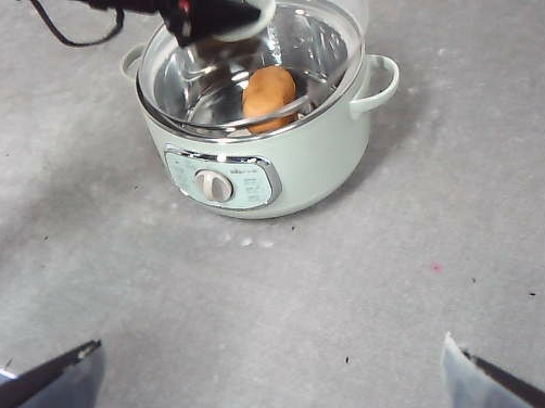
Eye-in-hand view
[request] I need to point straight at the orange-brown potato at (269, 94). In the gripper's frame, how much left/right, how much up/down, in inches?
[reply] left: 0.5 in and up: 1.8 in
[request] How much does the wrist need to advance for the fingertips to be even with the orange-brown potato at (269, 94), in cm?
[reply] 43.3 cm
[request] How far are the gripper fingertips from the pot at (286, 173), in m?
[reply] 0.361 m
